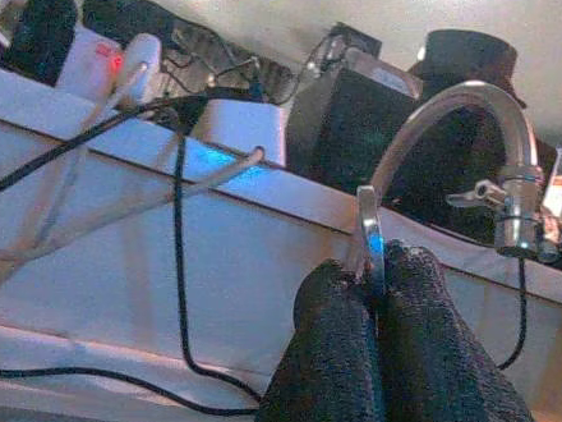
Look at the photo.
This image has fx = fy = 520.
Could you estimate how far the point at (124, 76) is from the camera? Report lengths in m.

0.436

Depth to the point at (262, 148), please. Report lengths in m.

0.425

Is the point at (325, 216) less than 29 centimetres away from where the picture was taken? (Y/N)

N

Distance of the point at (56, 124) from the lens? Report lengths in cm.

39.9

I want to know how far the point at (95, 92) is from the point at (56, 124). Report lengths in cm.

6.2

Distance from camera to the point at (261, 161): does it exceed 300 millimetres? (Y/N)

Y

